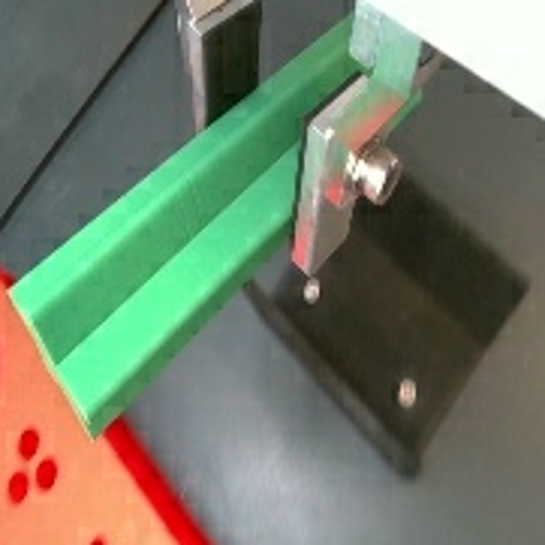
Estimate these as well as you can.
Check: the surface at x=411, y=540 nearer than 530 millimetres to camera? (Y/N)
Y
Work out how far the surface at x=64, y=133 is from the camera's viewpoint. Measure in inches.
15.5 inches
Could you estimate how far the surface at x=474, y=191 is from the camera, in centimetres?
32.1 centimetres
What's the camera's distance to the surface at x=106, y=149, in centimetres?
38.3 centimetres
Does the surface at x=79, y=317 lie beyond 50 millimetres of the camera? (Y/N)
Y
